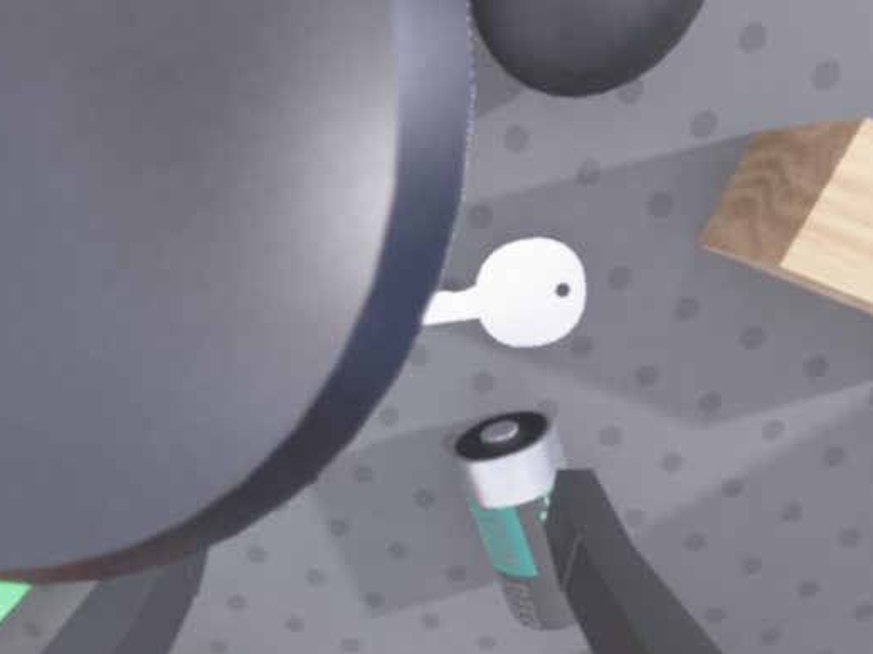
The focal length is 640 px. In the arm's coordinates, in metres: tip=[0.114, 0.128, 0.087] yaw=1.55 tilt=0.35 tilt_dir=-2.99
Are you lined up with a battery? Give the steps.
Battery: at (513, 508)
Going straight down, the gripper lands at: (390, 406)
Gap right in the image ~ 0.030 m
Gap up in the image ~ -0.015 m
Image right, in the arm's axes = (cos(yaw), sin(yaw)) = (cos(1.55), sin(1.55)) = (0.021, 1.000)
Image up, in the arm's axes = (-sin(yaw), cos(yaw)) = (-1.000, 0.021)
Move = gap right * image right + gap up * image up = 0.030 * (0.021, 1.000) + (-0.015) * (-1.000, 0.021) = (0.016, 0.030) m
Target = tip + move = (0.114, 0.128) + (0.016, 0.030) = (0.130, 0.158) m
Distance to move = sqrt(0.016**2 + 0.030**2) = 0.034 m
Lined up (within 0.02 m)? 0.034 >= 0.02, so no
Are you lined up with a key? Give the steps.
Key: at (520, 293)
Going straight down, the gripper lands at: (390, 406)
Gap right in the image ~ 0.032 m
Gap up in the image ~ 0.031 m
Image right, in the arm's axes = (cos(yaw), sin(yaw)) = (cos(1.55), sin(1.55)) = (0.021, 1.000)
Image up, in the arm's axes = (-sin(yaw), cos(yaw)) = (-1.000, 0.021)
Move = gap right * image right + gap up * image up = 0.032 * (0.021, 1.000) + 0.031 * (-1.000, 0.021) = (-0.030, 0.033) m
Target = tip + move = (0.114, 0.128) + (-0.030, 0.033) = (0.084, 0.161) m
Distance to move = sqrt((-0.030)**2 + 0.033**2) = 0.045 m
Lined up (within 0.02 m)? 0.045 >= 0.02, so no
